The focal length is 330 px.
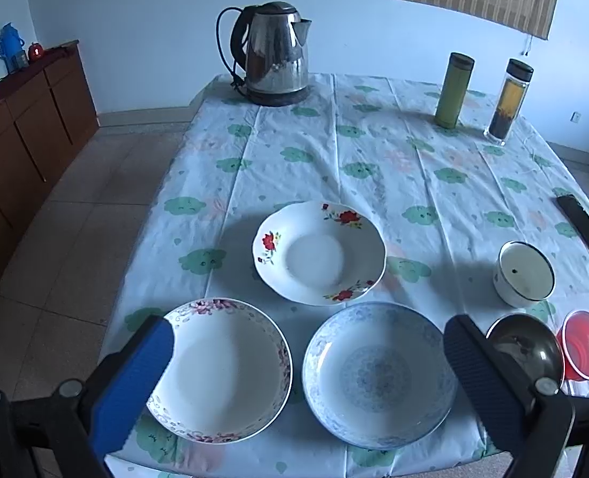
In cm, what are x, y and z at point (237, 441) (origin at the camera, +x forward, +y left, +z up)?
(27.2, 5.7, -19.9)

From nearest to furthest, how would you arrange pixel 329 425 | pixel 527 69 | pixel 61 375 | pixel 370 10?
pixel 329 425
pixel 527 69
pixel 61 375
pixel 370 10

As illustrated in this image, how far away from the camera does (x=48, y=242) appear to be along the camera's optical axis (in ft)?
4.80

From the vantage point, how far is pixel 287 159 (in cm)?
60.0

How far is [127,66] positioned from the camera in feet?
6.20

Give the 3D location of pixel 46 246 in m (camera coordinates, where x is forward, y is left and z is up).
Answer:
(1.445, 1.388, -0.057)

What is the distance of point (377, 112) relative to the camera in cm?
72.9

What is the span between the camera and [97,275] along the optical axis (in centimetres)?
135.3

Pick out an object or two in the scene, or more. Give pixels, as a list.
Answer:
- red bowl [581,342]

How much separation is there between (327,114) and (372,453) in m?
0.67

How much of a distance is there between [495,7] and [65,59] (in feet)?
9.45

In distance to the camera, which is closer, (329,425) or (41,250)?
(329,425)

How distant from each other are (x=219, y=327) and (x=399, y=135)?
0.55 m

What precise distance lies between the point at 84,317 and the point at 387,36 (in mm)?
2250

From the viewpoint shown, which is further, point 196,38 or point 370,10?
point 196,38

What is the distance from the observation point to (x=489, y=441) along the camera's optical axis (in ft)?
0.92

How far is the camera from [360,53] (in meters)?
1.79

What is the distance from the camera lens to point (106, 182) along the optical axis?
5.818ft
